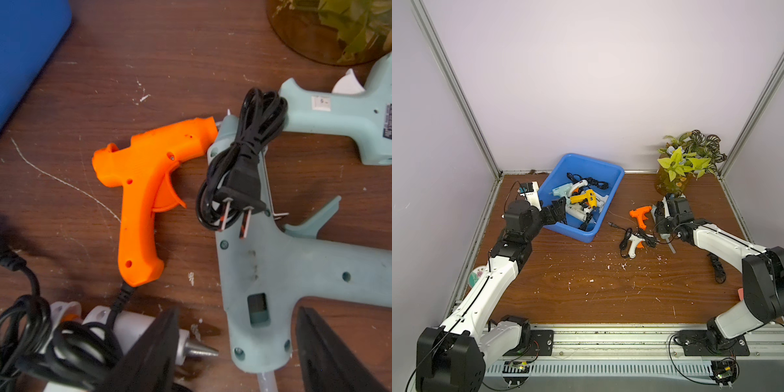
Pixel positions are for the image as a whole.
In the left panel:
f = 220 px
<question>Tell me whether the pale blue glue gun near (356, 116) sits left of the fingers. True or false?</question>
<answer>false</answer>
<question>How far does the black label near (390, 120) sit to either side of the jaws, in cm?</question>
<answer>12.2 cm to the right or so.</answer>
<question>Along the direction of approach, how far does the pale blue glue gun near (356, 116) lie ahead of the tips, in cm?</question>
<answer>Close to 12.0 cm.</answer>
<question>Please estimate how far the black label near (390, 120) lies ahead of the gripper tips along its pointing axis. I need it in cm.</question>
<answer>About 12.0 cm along the axis.</answer>
